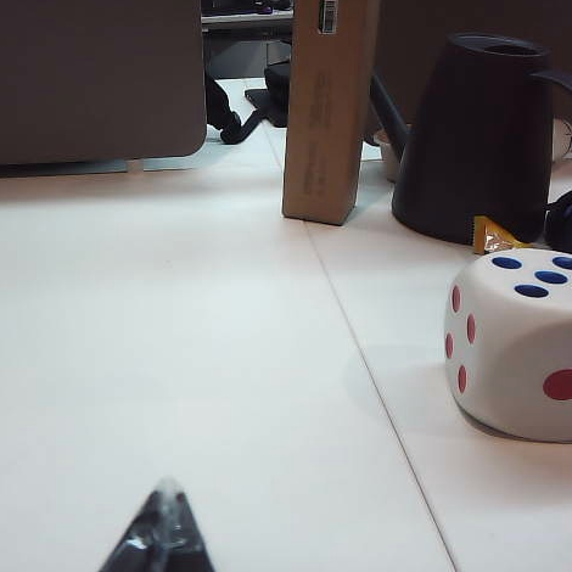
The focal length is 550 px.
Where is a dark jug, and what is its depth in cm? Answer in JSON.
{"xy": [478, 134], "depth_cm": 50.8}
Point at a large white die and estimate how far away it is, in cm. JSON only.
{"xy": [528, 341], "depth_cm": 28.0}
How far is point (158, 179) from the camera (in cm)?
75.4
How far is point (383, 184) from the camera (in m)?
0.71
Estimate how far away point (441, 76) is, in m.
0.53
